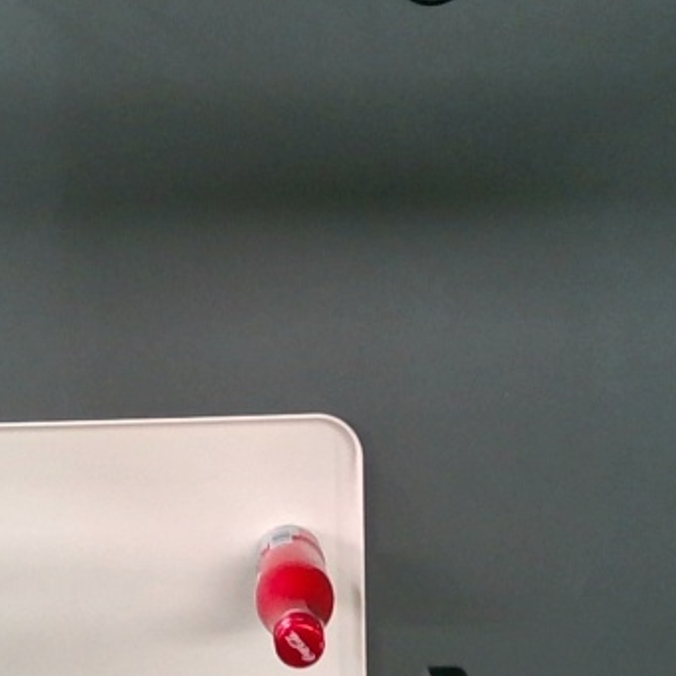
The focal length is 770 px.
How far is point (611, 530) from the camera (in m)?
0.611
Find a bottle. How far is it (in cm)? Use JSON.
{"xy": [294, 585], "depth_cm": 47.3}
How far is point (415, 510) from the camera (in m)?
0.612
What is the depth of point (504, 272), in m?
0.599
